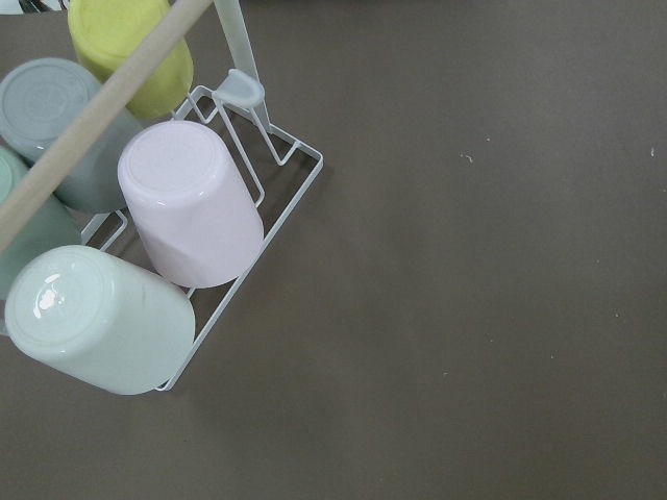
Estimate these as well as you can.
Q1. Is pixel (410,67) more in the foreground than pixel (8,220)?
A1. no

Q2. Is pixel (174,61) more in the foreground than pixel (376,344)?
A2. yes

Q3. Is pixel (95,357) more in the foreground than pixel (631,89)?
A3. yes

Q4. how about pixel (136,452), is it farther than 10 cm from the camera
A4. yes

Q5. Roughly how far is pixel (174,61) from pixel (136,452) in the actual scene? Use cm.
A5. 27.5

